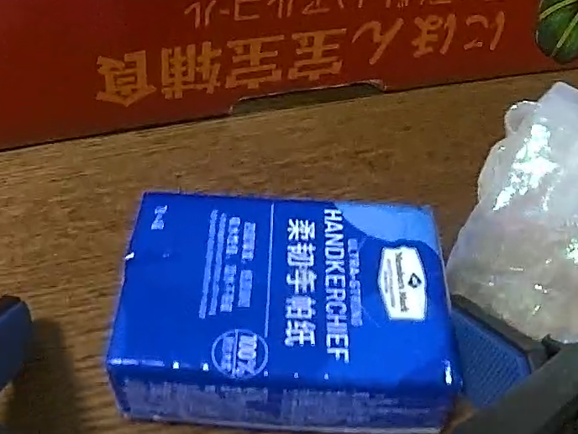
Is the blue handkerchief pack located at <283, 310> small enough across to fit a 3 cm opening? (yes/no)
no

Which sits in front relative to the camera, the red box located at <237, 41> or the blue handkerchief pack located at <283, 310>?
The blue handkerchief pack is closer.

Using depth, how far is the red box located at <237, 41> from the blue handkerchief pack located at <283, 310>?
I get 10.3 cm.

